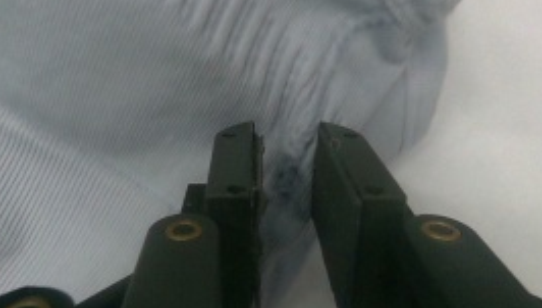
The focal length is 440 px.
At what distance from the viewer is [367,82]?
13.4 centimetres

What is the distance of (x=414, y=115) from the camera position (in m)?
0.137

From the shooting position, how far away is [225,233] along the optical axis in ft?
0.254

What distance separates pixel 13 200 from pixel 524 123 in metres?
0.165

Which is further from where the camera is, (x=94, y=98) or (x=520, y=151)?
(x=520, y=151)

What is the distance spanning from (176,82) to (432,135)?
8.6 centimetres

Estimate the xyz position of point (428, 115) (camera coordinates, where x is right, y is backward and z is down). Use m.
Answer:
(0.049, -0.141, -0.012)

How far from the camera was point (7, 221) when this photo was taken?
118mm

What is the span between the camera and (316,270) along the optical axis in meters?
0.122

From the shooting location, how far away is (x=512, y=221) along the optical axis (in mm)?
143

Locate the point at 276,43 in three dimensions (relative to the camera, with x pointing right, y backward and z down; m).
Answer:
(0.001, -0.134, -0.033)

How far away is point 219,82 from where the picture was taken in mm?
134

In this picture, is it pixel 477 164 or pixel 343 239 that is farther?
pixel 477 164

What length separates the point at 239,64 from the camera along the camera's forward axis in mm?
132

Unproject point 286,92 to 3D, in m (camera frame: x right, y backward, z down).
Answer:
(0.004, -0.131, -0.018)

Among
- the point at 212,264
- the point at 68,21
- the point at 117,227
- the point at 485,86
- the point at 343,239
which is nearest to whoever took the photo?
the point at 212,264

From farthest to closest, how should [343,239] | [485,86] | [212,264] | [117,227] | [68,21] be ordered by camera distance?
[485,86], [68,21], [117,227], [343,239], [212,264]

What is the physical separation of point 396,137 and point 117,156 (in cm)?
8.4

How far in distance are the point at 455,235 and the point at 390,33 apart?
83mm

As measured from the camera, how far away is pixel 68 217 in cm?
11.9

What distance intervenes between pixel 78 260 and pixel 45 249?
0.010m

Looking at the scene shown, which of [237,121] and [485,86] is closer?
[237,121]

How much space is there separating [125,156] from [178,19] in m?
0.047
